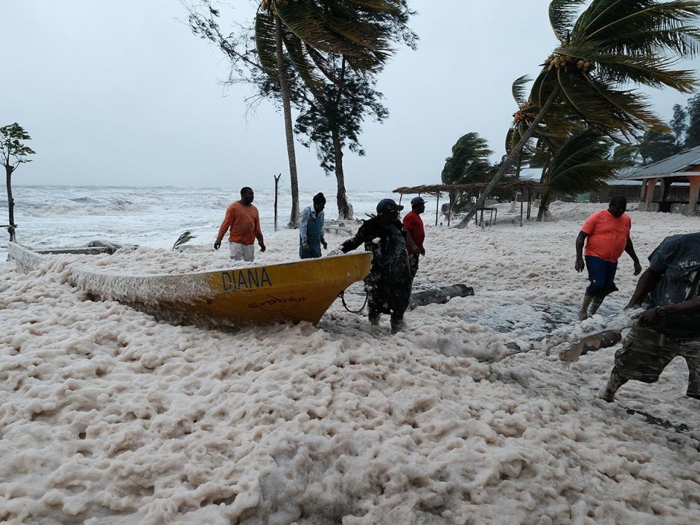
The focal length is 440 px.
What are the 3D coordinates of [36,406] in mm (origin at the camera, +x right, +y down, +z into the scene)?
(-1643, 757, 2132)

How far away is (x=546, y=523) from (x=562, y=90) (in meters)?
12.7

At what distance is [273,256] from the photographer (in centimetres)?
839

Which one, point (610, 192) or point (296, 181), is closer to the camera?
point (296, 181)

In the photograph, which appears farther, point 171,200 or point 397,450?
point 171,200

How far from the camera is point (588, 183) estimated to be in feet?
52.5

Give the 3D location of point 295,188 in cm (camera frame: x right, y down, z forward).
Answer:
(-179, -239, 1400)

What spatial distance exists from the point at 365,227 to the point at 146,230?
737 inches

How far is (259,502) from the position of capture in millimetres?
1712

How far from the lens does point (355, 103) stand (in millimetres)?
19098

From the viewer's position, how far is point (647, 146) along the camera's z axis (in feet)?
133

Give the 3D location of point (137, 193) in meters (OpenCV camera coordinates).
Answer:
(-21.61, -7.00, 42.32)

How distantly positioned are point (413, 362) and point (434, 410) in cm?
55

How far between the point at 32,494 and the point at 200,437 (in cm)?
70

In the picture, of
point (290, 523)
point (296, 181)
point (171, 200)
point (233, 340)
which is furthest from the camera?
point (171, 200)

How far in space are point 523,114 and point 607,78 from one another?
3.88 m

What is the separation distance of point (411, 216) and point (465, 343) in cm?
217

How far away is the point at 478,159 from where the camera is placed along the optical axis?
21.3 metres

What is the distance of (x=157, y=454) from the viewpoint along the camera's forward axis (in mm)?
1906

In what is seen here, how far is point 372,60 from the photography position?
1226 centimetres

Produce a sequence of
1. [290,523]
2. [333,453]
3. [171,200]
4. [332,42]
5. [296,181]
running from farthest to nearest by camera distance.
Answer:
[171,200] → [296,181] → [332,42] → [333,453] → [290,523]

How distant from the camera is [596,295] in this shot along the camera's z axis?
497 cm

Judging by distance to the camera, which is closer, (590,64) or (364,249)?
(364,249)
